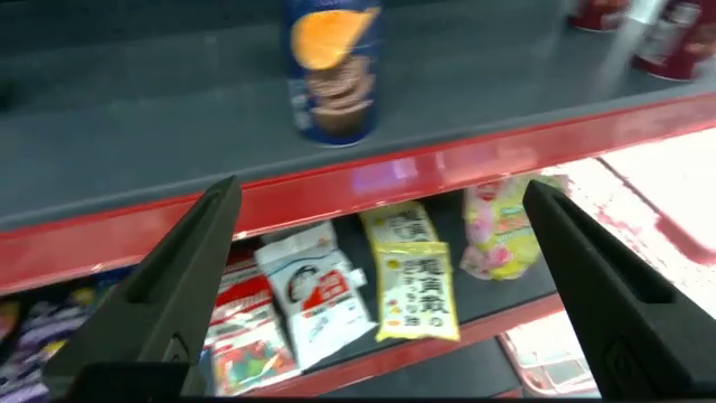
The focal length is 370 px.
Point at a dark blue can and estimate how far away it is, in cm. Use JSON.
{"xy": [331, 26], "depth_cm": 21.7}
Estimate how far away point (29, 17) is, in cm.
39.7
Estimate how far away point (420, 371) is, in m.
0.93
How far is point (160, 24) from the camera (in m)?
0.44
